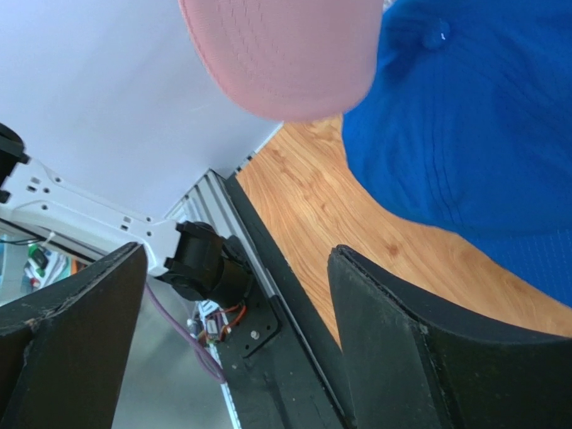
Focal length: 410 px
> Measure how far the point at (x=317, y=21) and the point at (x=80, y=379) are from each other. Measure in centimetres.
approx 14.3 centimetres
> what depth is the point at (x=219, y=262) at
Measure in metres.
0.530 metres or so.
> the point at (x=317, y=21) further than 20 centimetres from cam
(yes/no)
No
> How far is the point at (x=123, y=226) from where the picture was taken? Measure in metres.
Roughly 0.443 metres from the viewpoint.
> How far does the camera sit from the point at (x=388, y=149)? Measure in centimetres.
Depth: 26.7 centimetres.
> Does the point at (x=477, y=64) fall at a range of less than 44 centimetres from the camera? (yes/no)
Yes
